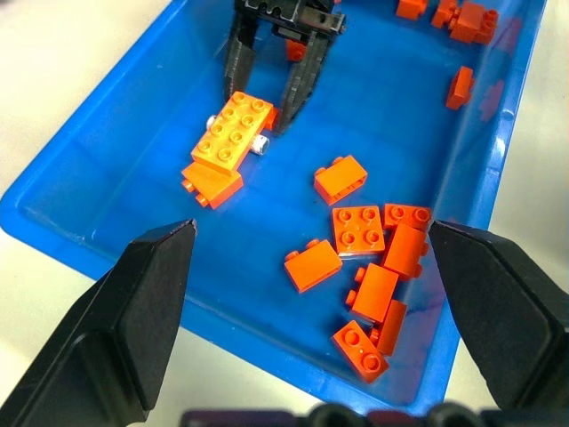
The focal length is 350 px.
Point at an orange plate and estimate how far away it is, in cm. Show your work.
Position in the image: (313, 266)
Edges: (290, 276), (333, 250)
Size in pixels = sqrt((333 - 290)^2 + (276 - 250)^2) = 50 px
True size ≈ 2.9 cm
Distance from the camera = focal length * true size / size in pixels = 350 * 2.9 / 50 = 20.3 cm
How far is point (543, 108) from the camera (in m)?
0.26
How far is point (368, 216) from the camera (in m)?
0.21
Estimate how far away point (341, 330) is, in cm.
18.3
